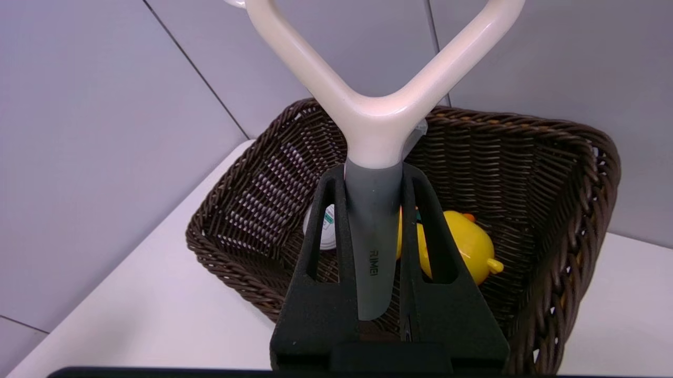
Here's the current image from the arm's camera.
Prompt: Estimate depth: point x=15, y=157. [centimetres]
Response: Roughly 39.3 cm

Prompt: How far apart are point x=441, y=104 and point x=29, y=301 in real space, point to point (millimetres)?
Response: Roughly 561 mm

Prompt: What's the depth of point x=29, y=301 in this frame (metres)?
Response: Roughly 0.445 m

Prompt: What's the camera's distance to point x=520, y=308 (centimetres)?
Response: Roughly 22.1 cm

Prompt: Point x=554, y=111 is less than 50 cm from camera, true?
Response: Yes

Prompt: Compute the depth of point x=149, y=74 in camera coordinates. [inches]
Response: Roughly 18.4 in

